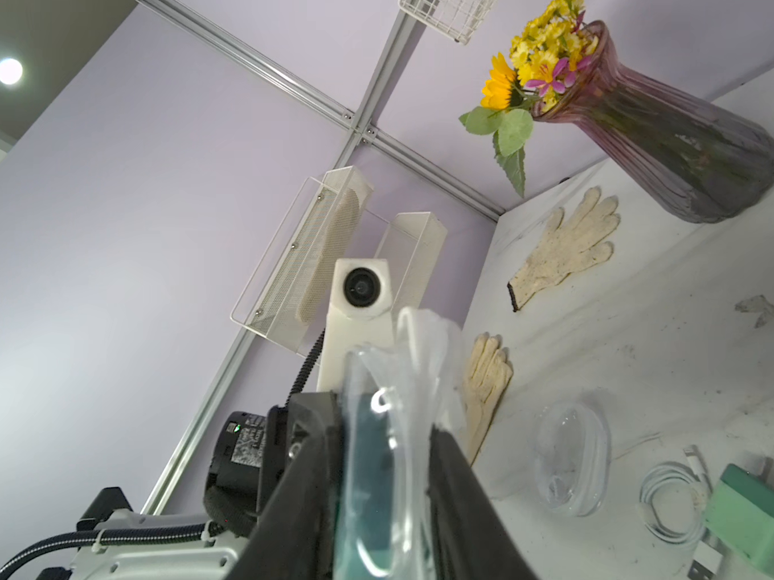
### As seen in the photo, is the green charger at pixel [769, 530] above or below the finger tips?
Below.

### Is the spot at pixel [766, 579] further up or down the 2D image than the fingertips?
Down.

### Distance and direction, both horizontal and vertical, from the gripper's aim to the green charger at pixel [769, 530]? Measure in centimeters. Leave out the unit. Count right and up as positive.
[+24.6, -17.2]

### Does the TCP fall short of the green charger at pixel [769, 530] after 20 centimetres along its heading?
No.

